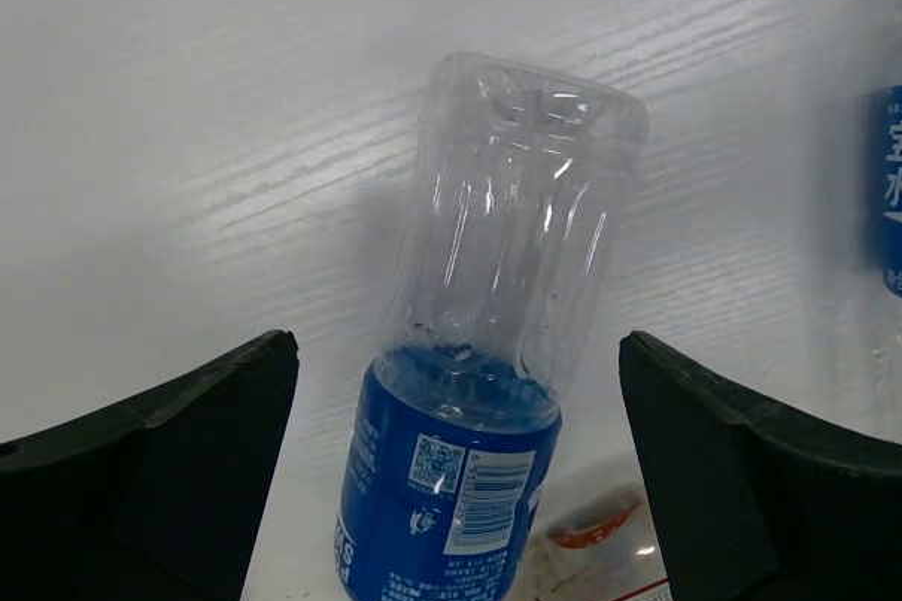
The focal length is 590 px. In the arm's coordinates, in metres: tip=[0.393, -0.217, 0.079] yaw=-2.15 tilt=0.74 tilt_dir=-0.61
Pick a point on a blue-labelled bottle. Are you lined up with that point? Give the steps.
Blue-labelled bottle: pixel (525, 148)
Where the gripper would land if lowered vertically: (461, 292)
Offset right in the image: about 0.023 m
Offset up in the image: about 0.049 m
Image right, in the arm's axes = (cos(yaw), sin(yaw)) = (cos(-2.15), sin(-2.15)) = (-0.547, -0.837)
Image up, in the arm's axes = (-sin(yaw), cos(yaw)) = (0.837, -0.547)
Move = offset right * image right + offset up * image up = 0.023 * (-0.547, -0.837) + 0.049 * (0.837, -0.547) = (0.028, -0.046) m
Target = tip + move = (0.393, -0.217) + (0.028, -0.046) = (0.421, -0.263) m
Distance to move = sqrt(0.028^2 + (-0.046)^2) = 0.054 m
Lined up (within 0.02 m)? 0.054 >= 0.02, so no
